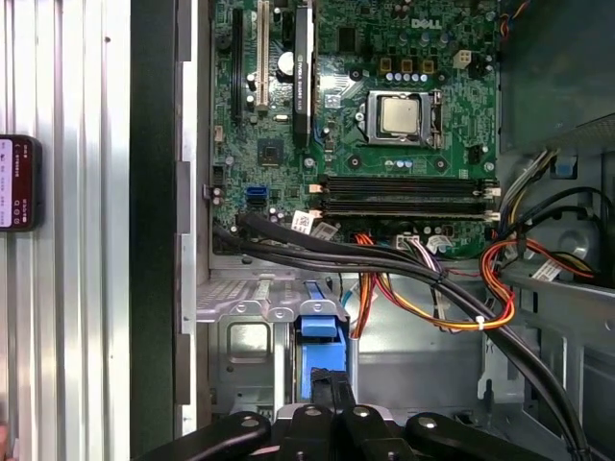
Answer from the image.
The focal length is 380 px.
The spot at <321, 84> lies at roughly three hundred twenty millimetres from the camera.
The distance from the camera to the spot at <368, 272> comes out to two hundred fifty-eight millimetres.
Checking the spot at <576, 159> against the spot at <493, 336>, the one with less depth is the spot at <493, 336>.
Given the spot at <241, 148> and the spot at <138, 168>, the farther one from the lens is the spot at <241, 148>.
